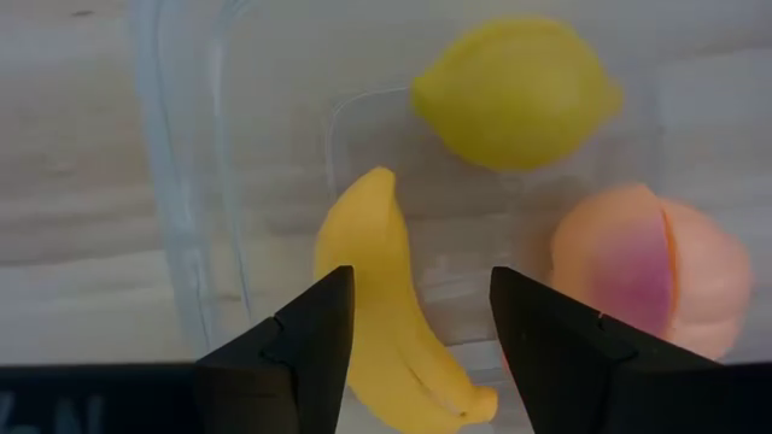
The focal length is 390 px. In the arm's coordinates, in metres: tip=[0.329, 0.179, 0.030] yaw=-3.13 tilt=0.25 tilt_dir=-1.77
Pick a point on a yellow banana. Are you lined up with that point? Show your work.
Yellow banana: at (374, 300)
Going straight down, the gripper lands at: (412, 264)
Gap right in the image ~ -0.014 m
Gap up in the image ~ -0.005 m
Image right, in the arm's axes = (cos(yaw), sin(yaw)) = (cos(-3.13), sin(-3.13)) = (-1.000, -0.012)
Image up, in the arm's axes = (-sin(yaw), cos(yaw)) = (0.012, -1.000)
Move = gap right * image right + gap up * image up = -0.014 * (-1.000, -0.012) + (-0.005) * (0.012, -1.000) = (0.014, 0.005) m
Target = tip + move = (0.329, 0.179) + (0.014, 0.005) = (0.343, 0.184) m
Length of the move = sqrt(0.014**2 + 0.005**2) = 0.015 m
Lined up (within 0.02 m)? 0.015 < 0.02, so yes
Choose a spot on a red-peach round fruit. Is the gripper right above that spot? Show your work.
Red-peach round fruit: at (645, 271)
Going straight down, the gripper lands at: (412, 264)
Gap right in the image ~ 0.057 m
Gap up in the image ~ 0.006 m
Image right, in the arm's axes = (cos(yaw), sin(yaw)) = (cos(-3.13), sin(-3.13)) = (-1.000, -0.012)
Image up, in the arm's axes = (-sin(yaw), cos(yaw)) = (0.012, -1.000)
Move = gap right * image right + gap up * image up = 0.057 * (-1.000, -0.012) + 0.006 * (0.012, -1.000) = (-0.057, -0.007) m
Target = tip + move = (0.329, 0.179) + (-0.057, -0.007) = (0.272, 0.172) m
Length of the move = sqrt((-0.057)**2 + (-0.007)**2) = 0.057 m
Lined up (within 0.02 m)? 0.057 >= 0.02, so no
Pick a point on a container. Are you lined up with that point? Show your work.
Container: at (180, 181)
Going straight down, the gripper lands at: (412, 264)
Gap right in the image ~ -0.082 m
Gap up in the image ~ 0.031 m
Image right, in the arm's axes = (cos(yaw), sin(yaw)) = (cos(-3.13), sin(-3.13)) = (-1.000, -0.012)
Image up, in the arm's axes = (-sin(yaw), cos(yaw)) = (0.012, -1.000)
Move = gap right * image right + gap up * image up = -0.082 * (-1.000, -0.012) + 0.031 * (0.012, -1.000) = (0.082, -0.030) m
Target = tip + move = (0.329, 0.179) + (0.082, -0.030) = (0.411, 0.149) m
Length of the move = sqrt(0.082**2 + (-0.030)**2) = 0.087 m
Lined up (within 0.02 m)? 0.087 >= 0.02, so no
